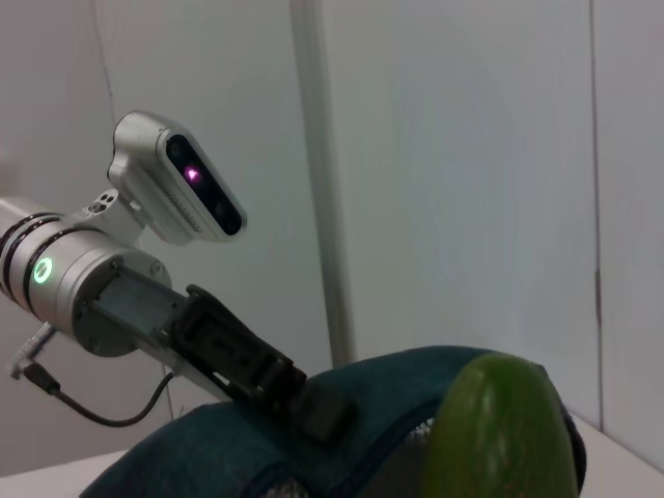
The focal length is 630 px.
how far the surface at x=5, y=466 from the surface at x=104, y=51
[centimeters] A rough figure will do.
95 cm
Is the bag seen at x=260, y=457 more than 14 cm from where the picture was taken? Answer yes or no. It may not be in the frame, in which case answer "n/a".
Yes
